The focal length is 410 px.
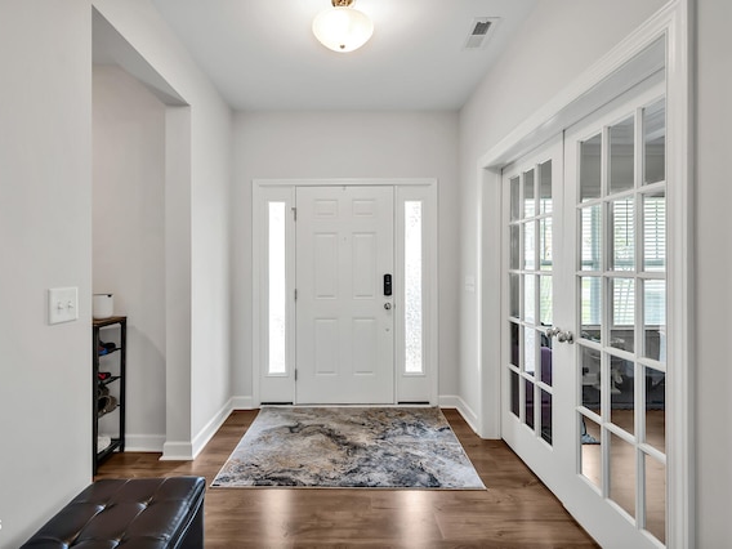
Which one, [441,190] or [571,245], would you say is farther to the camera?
[441,190]

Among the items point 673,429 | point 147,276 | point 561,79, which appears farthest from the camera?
point 147,276

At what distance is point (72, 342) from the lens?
61.4 inches

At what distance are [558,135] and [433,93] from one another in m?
1.46

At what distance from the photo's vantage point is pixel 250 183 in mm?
3777

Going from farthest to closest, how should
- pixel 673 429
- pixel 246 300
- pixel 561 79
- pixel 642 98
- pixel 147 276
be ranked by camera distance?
pixel 246 300, pixel 147 276, pixel 561 79, pixel 642 98, pixel 673 429

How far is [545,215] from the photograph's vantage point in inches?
92.5

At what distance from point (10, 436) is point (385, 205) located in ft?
9.92

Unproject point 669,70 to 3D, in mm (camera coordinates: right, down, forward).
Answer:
(935, -629, 1257)

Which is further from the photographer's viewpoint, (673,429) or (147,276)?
(147,276)

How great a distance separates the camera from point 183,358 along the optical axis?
2786 mm

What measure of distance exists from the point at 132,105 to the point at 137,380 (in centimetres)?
192

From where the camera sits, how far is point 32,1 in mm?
1358

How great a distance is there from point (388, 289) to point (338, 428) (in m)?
1.27

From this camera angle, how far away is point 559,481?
86.1 inches

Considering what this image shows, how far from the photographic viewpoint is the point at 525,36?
238 centimetres

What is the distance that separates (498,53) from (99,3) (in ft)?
7.39

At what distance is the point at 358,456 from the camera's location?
275 cm

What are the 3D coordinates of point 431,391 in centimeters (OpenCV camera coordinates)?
(60, 107, 379)

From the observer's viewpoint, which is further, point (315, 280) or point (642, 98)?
point (315, 280)

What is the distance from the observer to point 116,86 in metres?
2.91

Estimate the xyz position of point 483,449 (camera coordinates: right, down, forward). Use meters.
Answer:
(0.83, 1.22, 2.88)

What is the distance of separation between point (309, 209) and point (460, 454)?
2.36m
